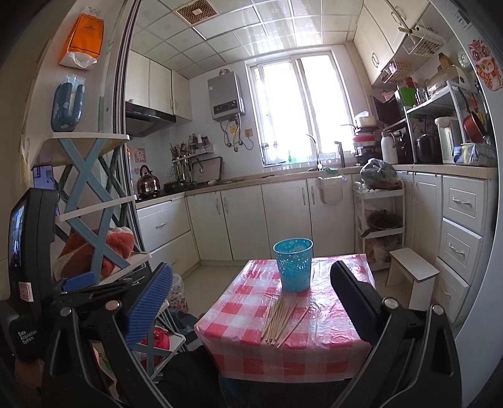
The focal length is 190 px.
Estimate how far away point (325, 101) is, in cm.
180.3
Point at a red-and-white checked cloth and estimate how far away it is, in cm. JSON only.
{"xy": [325, 349], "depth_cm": 33.4}
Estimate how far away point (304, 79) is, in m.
1.805
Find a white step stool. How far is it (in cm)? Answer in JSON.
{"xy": [407, 265], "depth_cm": 77.0}
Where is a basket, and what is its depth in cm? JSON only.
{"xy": [297, 262], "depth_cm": 56.9}
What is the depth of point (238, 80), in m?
1.845
